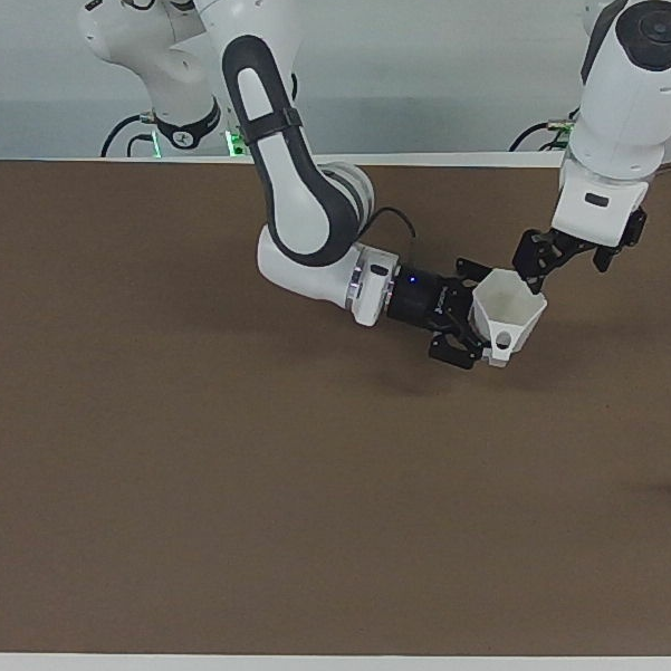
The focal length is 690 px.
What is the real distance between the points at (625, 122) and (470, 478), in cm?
51.5
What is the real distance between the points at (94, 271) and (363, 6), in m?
0.966
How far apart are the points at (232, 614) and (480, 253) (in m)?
0.642
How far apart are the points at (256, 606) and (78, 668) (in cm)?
20.1
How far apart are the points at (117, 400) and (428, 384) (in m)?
0.436
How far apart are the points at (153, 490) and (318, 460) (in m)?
0.214
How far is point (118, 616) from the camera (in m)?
0.797
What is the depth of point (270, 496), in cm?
88.4
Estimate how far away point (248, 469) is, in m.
0.905
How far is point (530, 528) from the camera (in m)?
0.867
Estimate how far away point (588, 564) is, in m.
0.843
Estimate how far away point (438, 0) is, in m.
1.667
